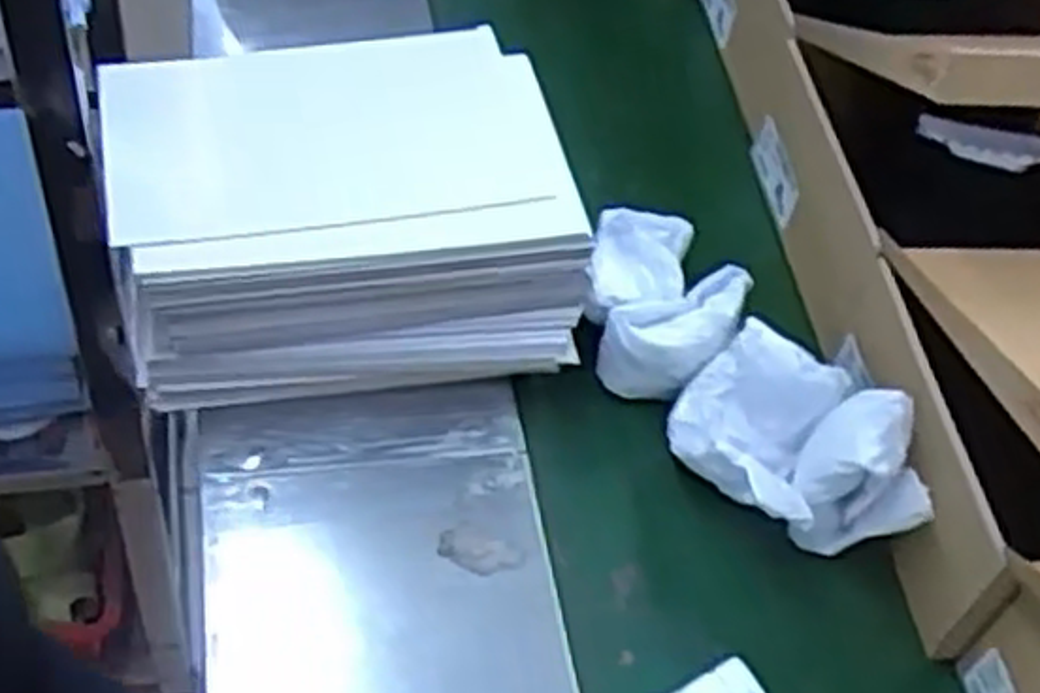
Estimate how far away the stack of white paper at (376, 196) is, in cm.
90.7
